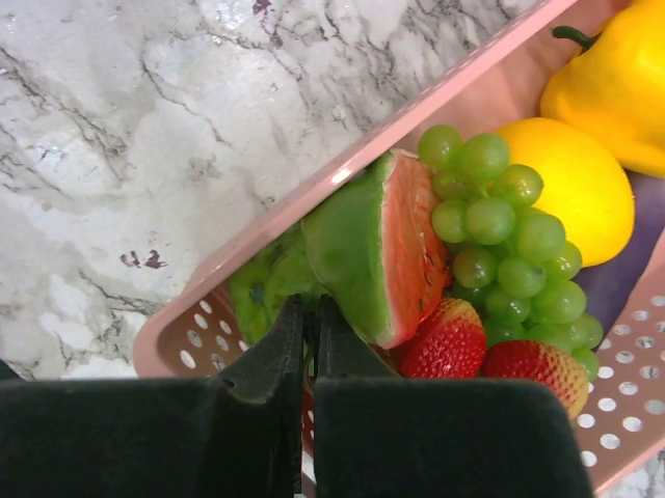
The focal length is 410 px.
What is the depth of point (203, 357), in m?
0.164
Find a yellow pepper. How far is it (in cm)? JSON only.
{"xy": [608, 92], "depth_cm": 17.5}
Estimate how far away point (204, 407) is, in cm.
3.4
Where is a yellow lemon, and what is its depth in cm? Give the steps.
Pixel: (587, 192)
Endpoints: (526, 120), (624, 246)
Apparent size = sqrt((624 - 526)^2 + (246 - 120)^2) = 160 px
True size: about 7.5 cm
Distance = focal length * true size / apparent size = 410 * 7.5 / 160 = 19.2 cm
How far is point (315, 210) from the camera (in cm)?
13.7
